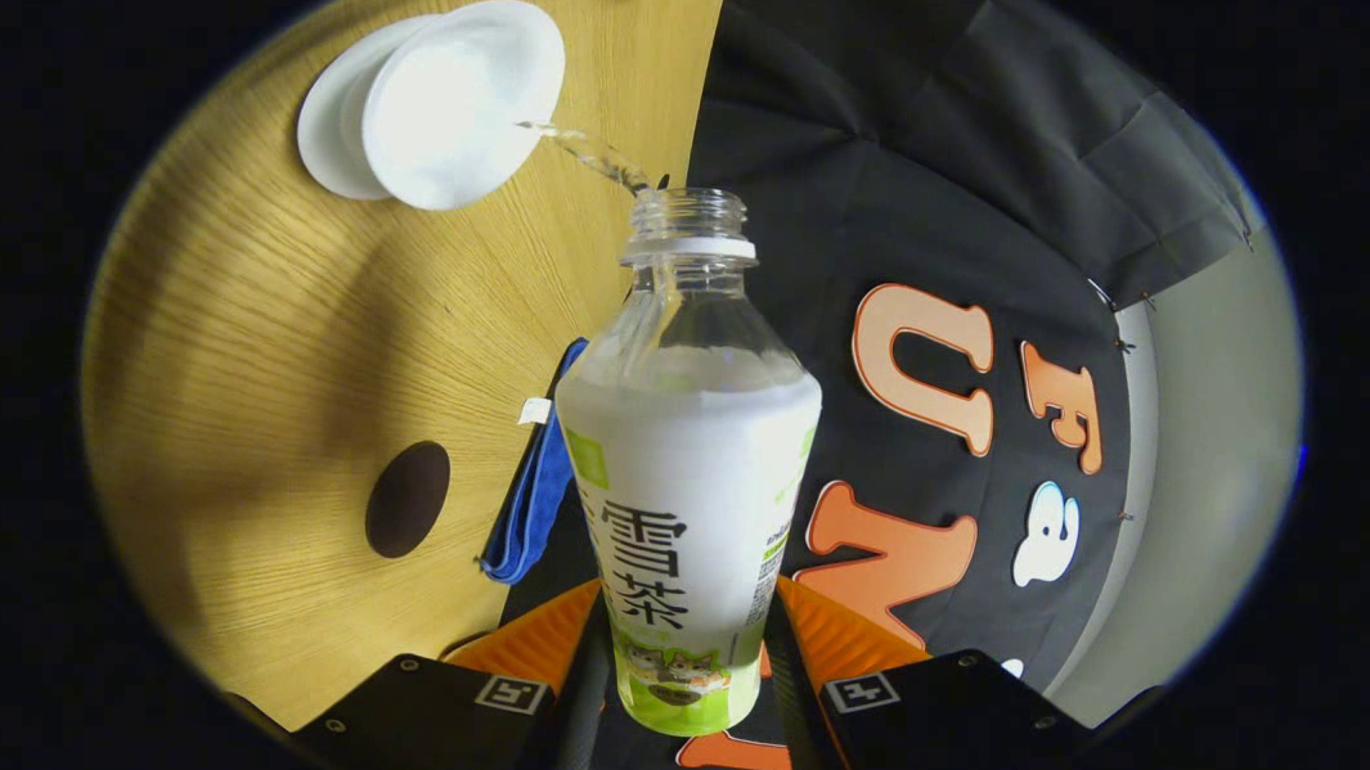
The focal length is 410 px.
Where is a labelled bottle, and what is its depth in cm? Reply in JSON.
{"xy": [688, 397], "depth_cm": 6.6}
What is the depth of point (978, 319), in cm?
54.8
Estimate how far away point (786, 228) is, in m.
0.624
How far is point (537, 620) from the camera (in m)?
0.100
